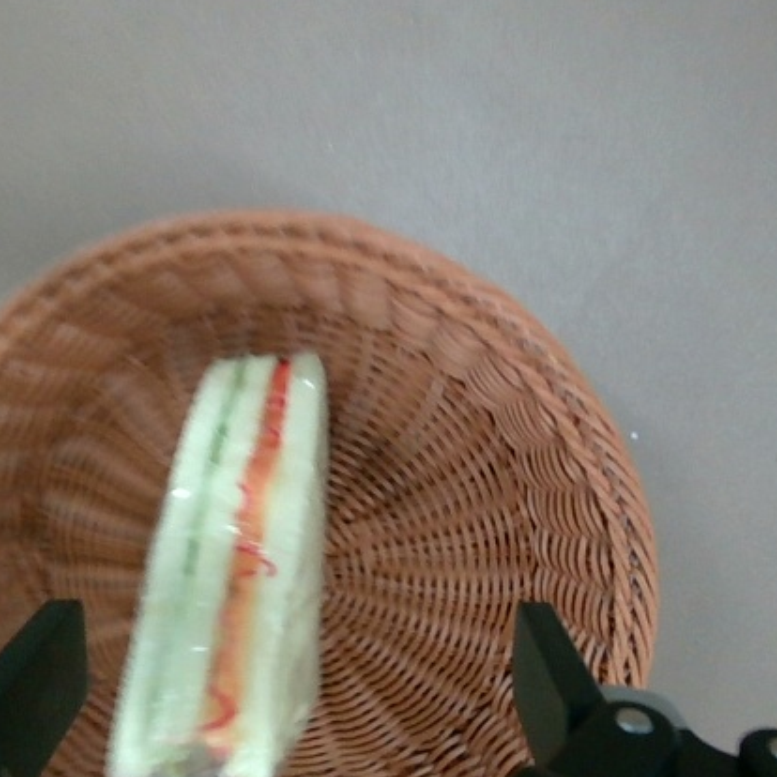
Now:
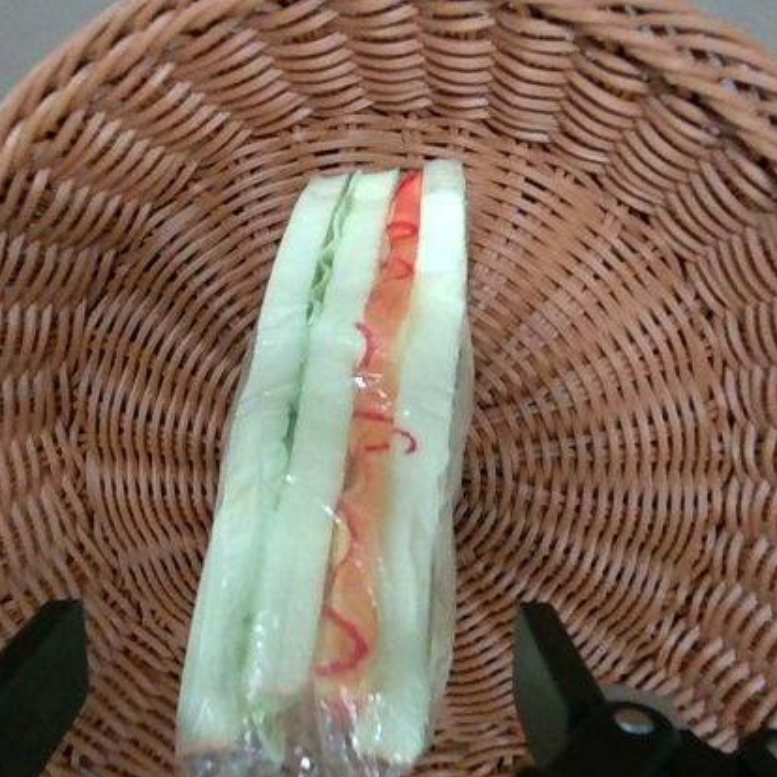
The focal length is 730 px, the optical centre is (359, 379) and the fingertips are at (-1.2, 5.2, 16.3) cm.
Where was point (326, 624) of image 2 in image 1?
[207, 696]
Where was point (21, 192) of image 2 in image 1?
[1, 377]
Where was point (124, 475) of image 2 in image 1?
[76, 575]
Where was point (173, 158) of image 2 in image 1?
[114, 342]
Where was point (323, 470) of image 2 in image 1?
[210, 590]
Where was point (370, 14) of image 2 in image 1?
[252, 262]
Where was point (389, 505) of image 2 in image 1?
[253, 614]
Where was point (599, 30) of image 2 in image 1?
[400, 283]
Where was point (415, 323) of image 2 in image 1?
[279, 482]
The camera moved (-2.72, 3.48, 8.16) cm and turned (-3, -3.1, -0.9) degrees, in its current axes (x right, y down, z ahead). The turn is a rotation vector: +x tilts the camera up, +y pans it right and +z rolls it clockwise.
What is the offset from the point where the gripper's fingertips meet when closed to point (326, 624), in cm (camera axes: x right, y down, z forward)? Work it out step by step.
In image 1: (207, 696)
Lens distortion: small
Without the rotation = (207, 696) rotated by (3, 3.1, 0.9) degrees = (246, 647)
Disparity in x = 246 - 326 = -80 px
Pixels from centre = 246 - 359 = -113 px
Depth = (focal length * move right - pixels from centre * move ahead) / disparity = (730 * (-2.72) - (-113) * 8.16) / (-80) = (-1985.6 - (-922.08)) / (-80) = -1063.52 / (-80) = 13.3 cm
Right of the camera = (x - centre x) * depth / focal length = (326 - 359) * 13.3 / 730 = -0.6 cm
Down from the camera = (y - centre y) * depth / focal length = (624 - 379) * 13.3 / 730 = 4.5 cm
Offset = (right, down, depth) - fingertips = (-0.6, 4.5, 13.3) - (-1.2, 5.2, 16.3) = (0.6, -0.7, -3.0) cm
Between the fingers? maybe
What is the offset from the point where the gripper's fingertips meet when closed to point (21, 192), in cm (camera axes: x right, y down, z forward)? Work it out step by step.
In image 1: (1, 377)
Lens distortion: small
Without the rotation = (1, 377) rotated by (3, 3.1, 0.9) degrees = (49, 334)
Disparity in y = 334 - 192 = 142 px
Pixels from centre = 334 - 379 = -45 px
Depth = (focal length * move down - pixels from centre * move ahead) / disparity = (730 * 3.48 - (-45) * 8.16) / 142 = (2540.4 - (-367.2)) / 142 = 2907.6 / 142 = 20.5 cm
Right of the camera = (x - centre x) * depth / focal length = (21 - 359) * 20.5 / 730 = -9.5 cm
Down from the camera = (y - centre y) * depth / focal length = (192 - 379) * 20.5 / 730 = -5.3 cm
Offset = (right, down, depth) - fingertips = (-9.5, -5.3, 20.5) - (-1.2, 5.2, 16.3) = (-8.3, -10.5, 4.2) cm
Between the fingers? no
